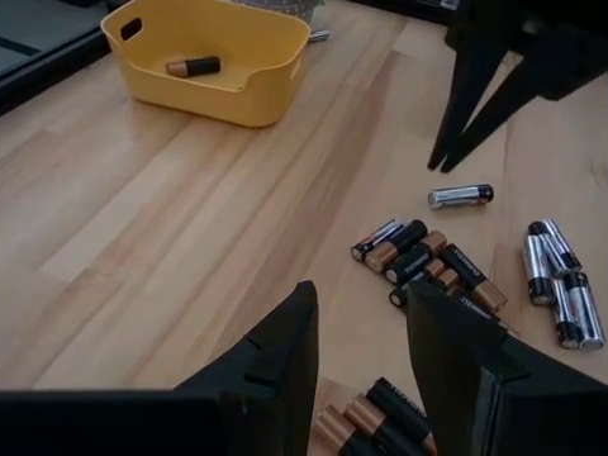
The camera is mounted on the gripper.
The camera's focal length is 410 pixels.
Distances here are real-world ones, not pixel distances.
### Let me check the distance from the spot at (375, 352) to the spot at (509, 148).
246 millimeters

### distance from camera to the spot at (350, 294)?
245 millimeters

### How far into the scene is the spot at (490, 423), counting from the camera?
60 millimeters

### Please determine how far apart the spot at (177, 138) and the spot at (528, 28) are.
251 millimeters

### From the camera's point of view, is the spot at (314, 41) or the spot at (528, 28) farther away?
The spot at (314, 41)

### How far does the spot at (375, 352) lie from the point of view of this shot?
221 millimeters

